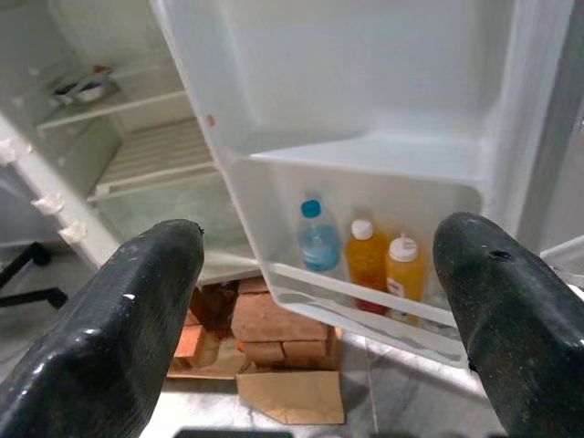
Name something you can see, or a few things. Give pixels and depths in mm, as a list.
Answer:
- blue cap (311, 209): 556 mm

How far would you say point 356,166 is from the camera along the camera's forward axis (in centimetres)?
41.3

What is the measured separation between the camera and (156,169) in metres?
0.79

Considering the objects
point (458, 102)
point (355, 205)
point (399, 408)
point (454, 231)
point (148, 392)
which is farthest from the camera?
point (399, 408)

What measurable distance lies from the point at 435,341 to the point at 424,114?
329 mm

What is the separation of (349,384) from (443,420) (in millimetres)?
207

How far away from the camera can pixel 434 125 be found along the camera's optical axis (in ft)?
1.19

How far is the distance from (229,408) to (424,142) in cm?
77.4

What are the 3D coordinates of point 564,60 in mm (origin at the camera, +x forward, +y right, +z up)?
(232, 171, 99)

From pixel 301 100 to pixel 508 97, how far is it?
23.5cm

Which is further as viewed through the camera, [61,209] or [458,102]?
[61,209]

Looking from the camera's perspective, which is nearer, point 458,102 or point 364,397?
point 458,102

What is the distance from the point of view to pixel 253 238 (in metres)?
0.60

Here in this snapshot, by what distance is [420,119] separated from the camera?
369 millimetres

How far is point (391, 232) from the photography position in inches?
20.56

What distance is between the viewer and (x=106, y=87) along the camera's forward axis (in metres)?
0.71

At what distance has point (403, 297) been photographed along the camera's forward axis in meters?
0.54

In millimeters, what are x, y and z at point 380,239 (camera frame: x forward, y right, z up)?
(543, 128, -33)
